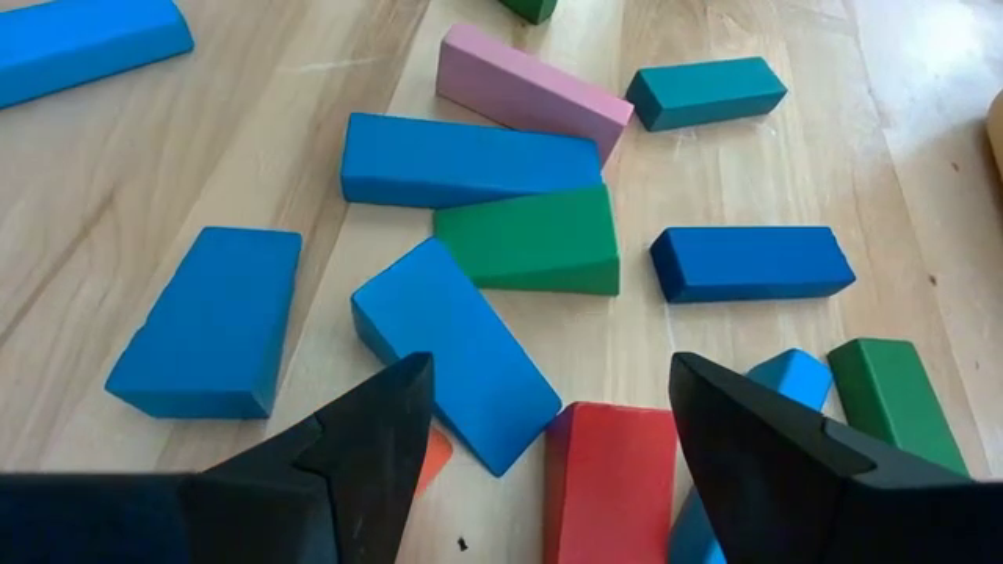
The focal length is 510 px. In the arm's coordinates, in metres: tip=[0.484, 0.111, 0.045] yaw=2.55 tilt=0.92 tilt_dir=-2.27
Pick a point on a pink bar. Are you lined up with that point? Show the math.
Pink bar: pixel (532, 91)
Going straight down, the gripper lands at: (522, 423)
Offset right in the image: about 0.002 m
Offset up in the image: about 0.114 m
Image right, in the arm's axes = (cos(yaw), sin(yaw)) = (cos(2.55), sin(2.55)) = (-0.830, 0.558)
Image up, in the arm's axes = (-sin(yaw), cos(yaw)) = (-0.558, -0.830)
Move = offset right * image right + offset up * image up = 0.002 * (-0.830, 0.558) + 0.114 * (-0.558, -0.830) = (-0.065, -0.094) m
Target = tip + move = (0.484, 0.111) + (-0.065, -0.094) = (0.419, 0.017) m
Distance to move = sqrt((-0.065)^2 + (-0.094)^2) = 0.114 m
Lined up (within 0.02 m)? 0.114 >= 0.02, so no
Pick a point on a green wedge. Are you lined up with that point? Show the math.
Green wedge: pixel (533, 242)
Going straight down, the gripper lands at: (522, 423)
Offset right in the image: about 0.003 m
Offset up in the image: about 0.055 m
Image right, in the arm's axes = (cos(yaw), sin(yaw)) = (cos(2.55), sin(2.55)) = (-0.830, 0.558)
Image up, in the arm's axes = (-sin(yaw), cos(yaw)) = (-0.558, -0.830)
Move = offset right * image right + offset up * image up = 0.003 * (-0.830, 0.558) + 0.055 * (-0.558, -0.830) = (-0.033, -0.044) m
Target = tip + move = (0.484, 0.111) + (-0.033, -0.044) = (0.451, 0.067) m
Distance to move = sqrt((-0.033)^2 + (-0.044)^2) = 0.055 m
Lined up (within 0.02 m)? 0.055 >= 0.02, so no
